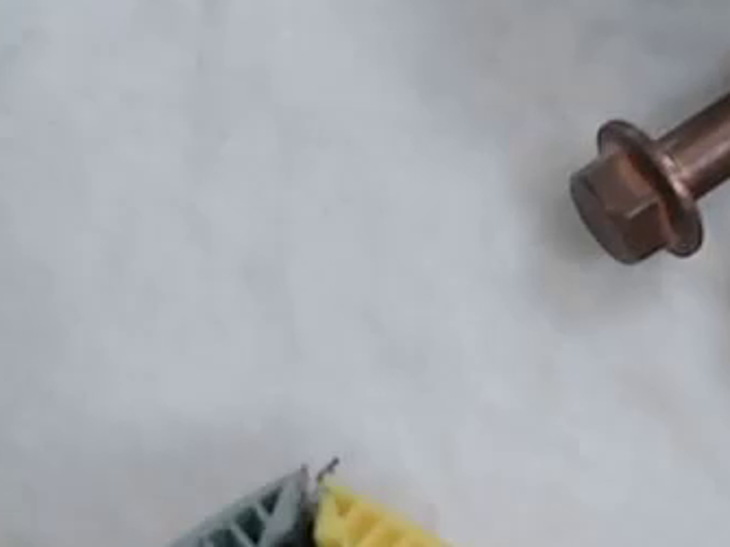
The real-world distance between the spot at pixel [650, 434] and the spot at pixel [556, 16] is approximately 0.066 m.
The segment joining the spot at pixel [417, 96] and the spot at pixel [92, 260] has a length of 0.059 m.
The direct distance between the spot at pixel [417, 343] and the spot at pixel [347, 452] works out to 0.019 m.
Seen from the camera, the spot at pixel [650, 434] lies at a depth of 0.137 m.
Along the camera's viewing axis, the spot at pixel [417, 96] is 0.156 m out.
From the look of it, the spot at pixel [92, 260] is 0.161 m from the camera.
